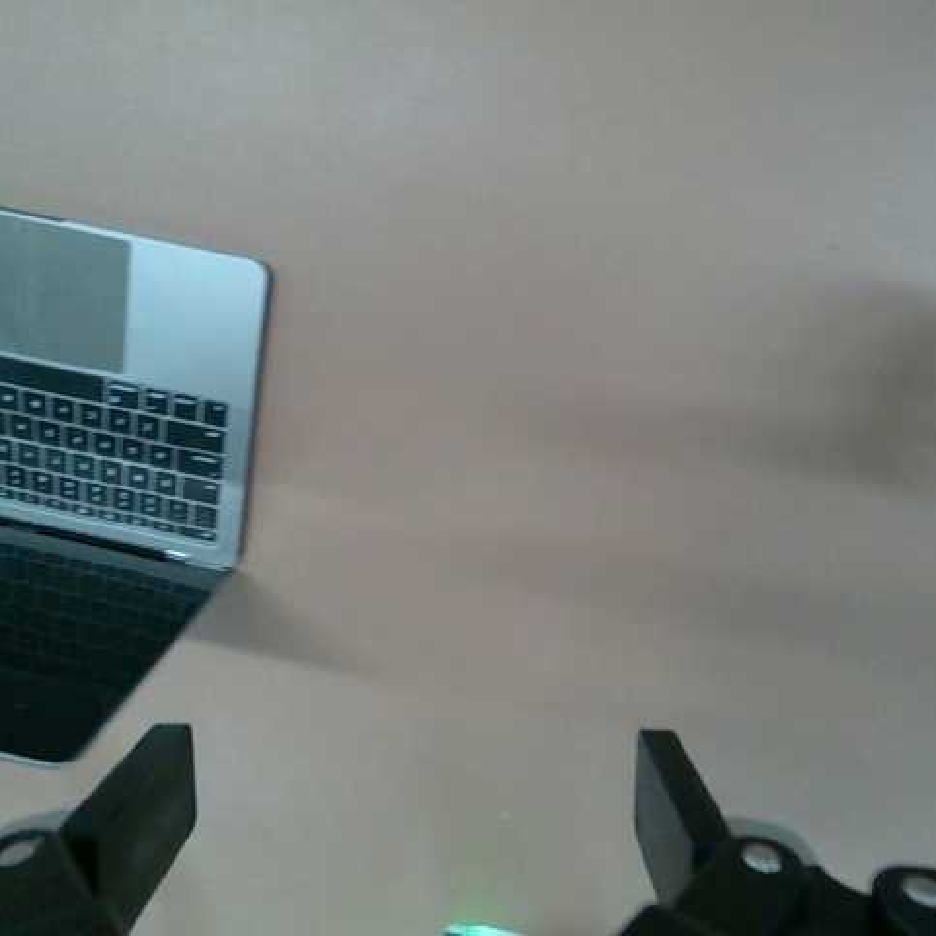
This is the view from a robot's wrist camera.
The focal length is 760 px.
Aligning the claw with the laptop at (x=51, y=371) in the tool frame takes 25.7 centimeters left and 8.6 centimeters up.
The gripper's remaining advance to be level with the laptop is 33.5 centimeters.
